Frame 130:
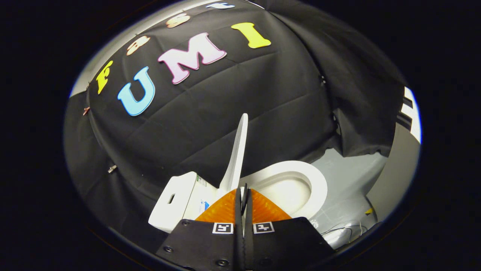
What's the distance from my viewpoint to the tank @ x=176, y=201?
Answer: 37.7 centimeters.
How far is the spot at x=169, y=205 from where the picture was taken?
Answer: 35.9 centimeters.
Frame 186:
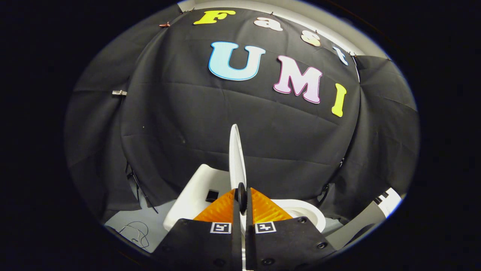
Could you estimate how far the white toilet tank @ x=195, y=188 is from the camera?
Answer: 33.6 centimeters.
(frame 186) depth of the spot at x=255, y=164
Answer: 77.9 centimeters.
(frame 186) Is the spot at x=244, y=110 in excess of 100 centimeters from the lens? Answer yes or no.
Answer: No.
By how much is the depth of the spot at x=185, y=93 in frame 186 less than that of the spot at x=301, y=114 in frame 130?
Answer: 20.0 centimeters.
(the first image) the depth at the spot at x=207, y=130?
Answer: 71.9 centimeters.
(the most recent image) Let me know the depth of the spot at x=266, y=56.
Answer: 59.5 centimeters.
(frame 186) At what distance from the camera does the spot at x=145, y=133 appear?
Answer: 61.0 centimeters.
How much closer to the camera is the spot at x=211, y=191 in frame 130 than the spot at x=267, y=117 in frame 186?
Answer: 16.9 centimeters.
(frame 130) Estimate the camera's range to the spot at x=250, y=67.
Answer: 61.2 centimeters.
